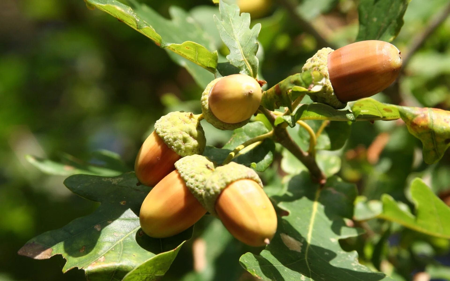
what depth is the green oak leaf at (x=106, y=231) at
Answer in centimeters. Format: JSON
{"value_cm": 19.1}

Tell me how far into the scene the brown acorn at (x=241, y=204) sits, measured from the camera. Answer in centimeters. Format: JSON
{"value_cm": 17.0}

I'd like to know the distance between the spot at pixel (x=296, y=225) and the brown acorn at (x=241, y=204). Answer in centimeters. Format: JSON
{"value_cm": 4.6}

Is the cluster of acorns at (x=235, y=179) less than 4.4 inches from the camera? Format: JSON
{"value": false}

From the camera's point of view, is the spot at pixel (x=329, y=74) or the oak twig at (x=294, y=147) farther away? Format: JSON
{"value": "oak twig at (x=294, y=147)"}

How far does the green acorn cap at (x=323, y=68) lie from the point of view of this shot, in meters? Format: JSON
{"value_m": 0.181}

